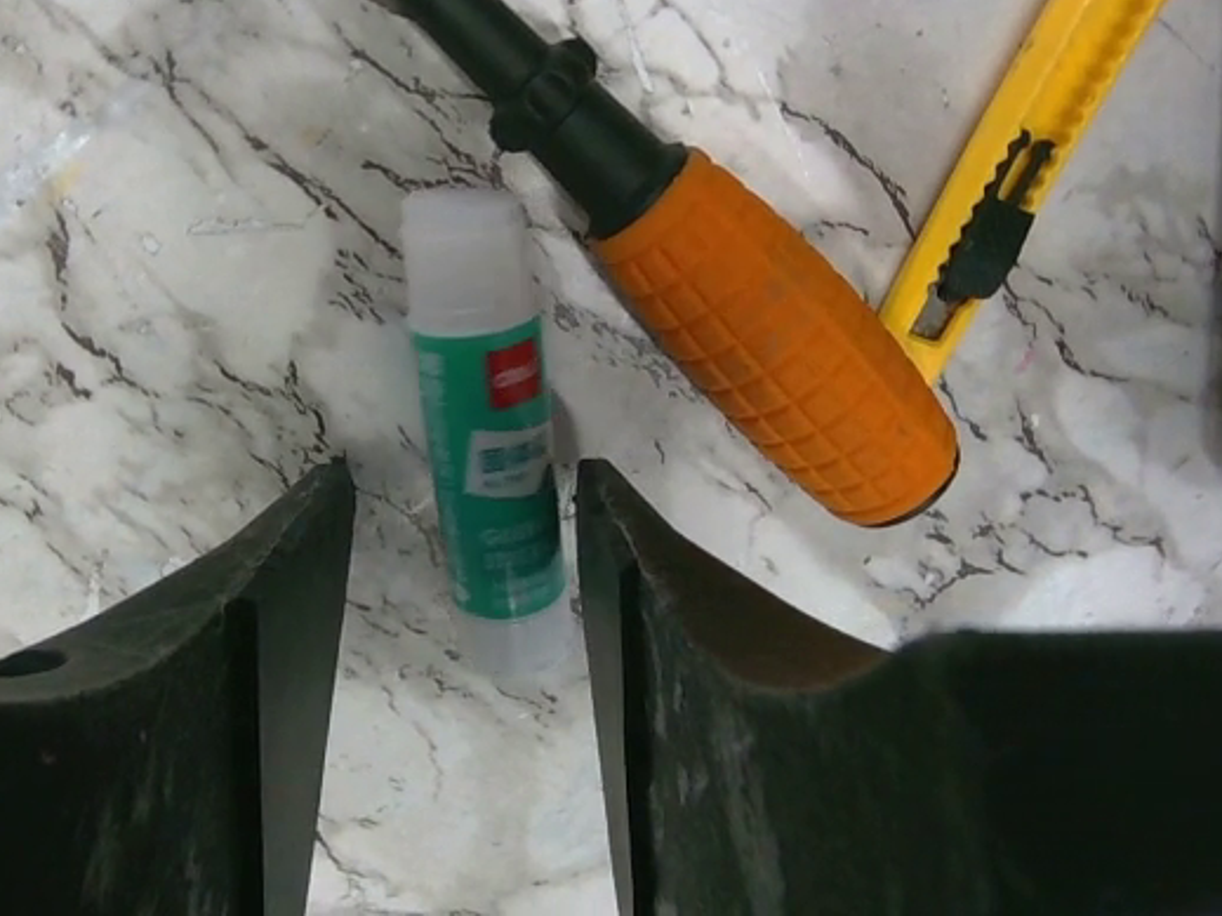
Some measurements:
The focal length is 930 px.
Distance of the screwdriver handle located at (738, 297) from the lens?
126 millimetres.

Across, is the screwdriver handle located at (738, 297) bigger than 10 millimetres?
Yes.

